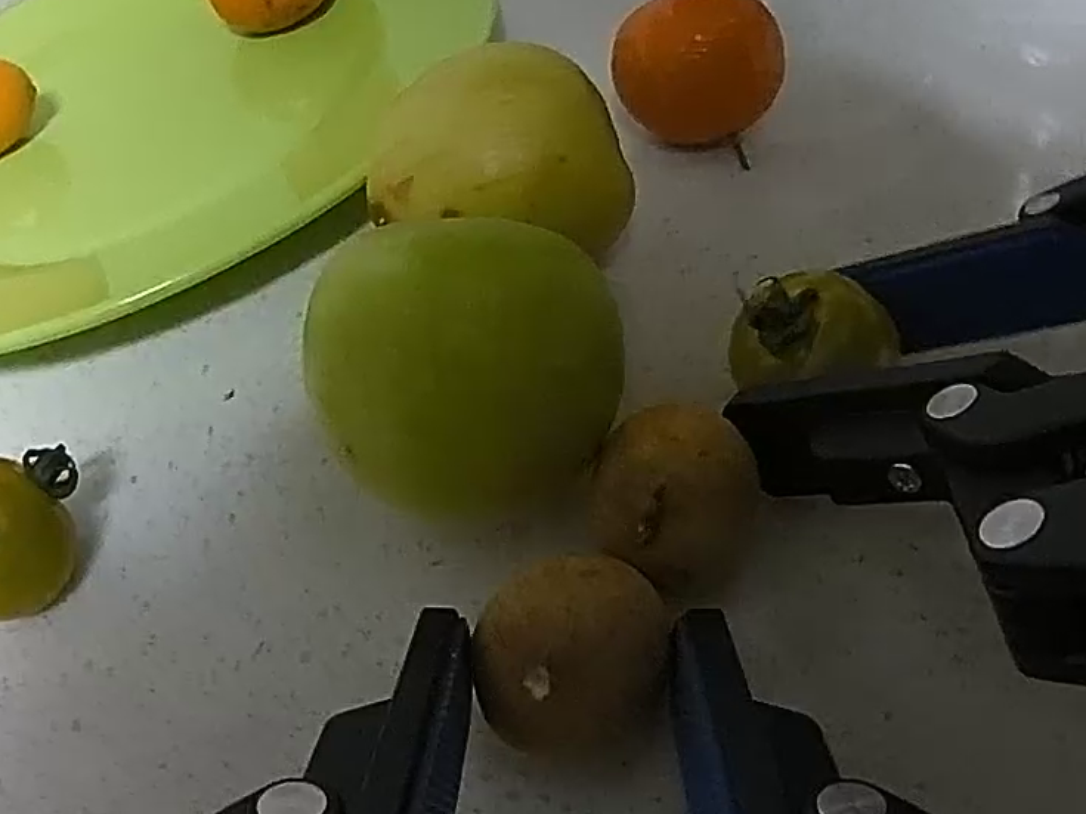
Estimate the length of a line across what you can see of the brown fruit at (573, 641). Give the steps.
True size ≈ 2.6 cm
Edges: (573, 554), (573, 755)
Size in pixels = 755 − 554 = 201 px
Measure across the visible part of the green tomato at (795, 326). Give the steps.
True size ≈ 2.7 cm
Edges: (729, 338), (887, 311)
Size in pixels = √((887 − 729)² + (338 − 311)²) = 160 px
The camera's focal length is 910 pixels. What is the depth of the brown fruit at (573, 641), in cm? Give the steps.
Depth = focal length × true size ÷ size in pixels = 910 × 2.6 ÷ 201 = 11.8 cm
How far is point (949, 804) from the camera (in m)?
0.114
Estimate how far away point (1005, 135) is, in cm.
21.4
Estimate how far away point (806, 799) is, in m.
0.077
